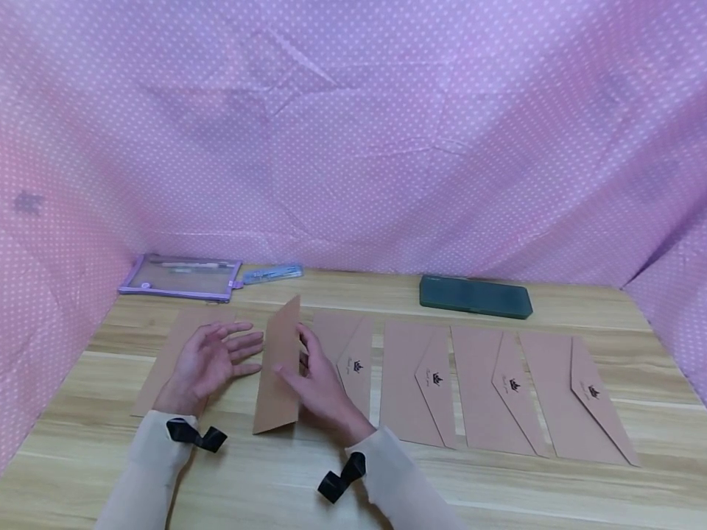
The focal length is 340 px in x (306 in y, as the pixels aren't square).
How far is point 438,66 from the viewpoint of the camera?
17.72 inches

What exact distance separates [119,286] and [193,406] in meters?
0.354

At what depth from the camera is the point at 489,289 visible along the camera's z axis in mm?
675

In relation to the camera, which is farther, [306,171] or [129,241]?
[129,241]

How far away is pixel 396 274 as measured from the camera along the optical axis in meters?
0.737

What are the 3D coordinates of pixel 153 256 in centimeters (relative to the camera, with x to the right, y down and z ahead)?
(-43.7, -2.2, 70.8)

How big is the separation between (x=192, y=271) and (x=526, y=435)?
65.5 centimetres

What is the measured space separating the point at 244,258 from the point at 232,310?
13.2 cm

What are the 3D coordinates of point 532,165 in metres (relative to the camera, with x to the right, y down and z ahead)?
(0.270, -0.169, 0.551)

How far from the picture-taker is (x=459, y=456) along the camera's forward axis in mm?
486

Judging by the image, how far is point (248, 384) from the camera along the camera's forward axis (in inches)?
20.89

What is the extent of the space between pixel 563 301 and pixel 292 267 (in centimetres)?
53.6

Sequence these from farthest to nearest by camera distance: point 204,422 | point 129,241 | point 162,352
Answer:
point 129,241, point 162,352, point 204,422

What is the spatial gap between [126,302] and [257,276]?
0.258 meters

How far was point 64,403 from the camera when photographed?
49.0 centimetres

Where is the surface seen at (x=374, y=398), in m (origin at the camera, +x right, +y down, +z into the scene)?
(0.032, 0.229, 0.535)

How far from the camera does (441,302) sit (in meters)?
0.664

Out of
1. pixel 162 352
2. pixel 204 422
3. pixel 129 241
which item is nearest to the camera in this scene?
pixel 204 422

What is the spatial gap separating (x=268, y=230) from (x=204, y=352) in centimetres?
28.9

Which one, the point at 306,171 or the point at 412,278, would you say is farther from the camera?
the point at 412,278

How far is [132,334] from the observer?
22.46 inches

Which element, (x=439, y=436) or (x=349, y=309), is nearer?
(x=439, y=436)

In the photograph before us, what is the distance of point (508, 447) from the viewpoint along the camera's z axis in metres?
0.504
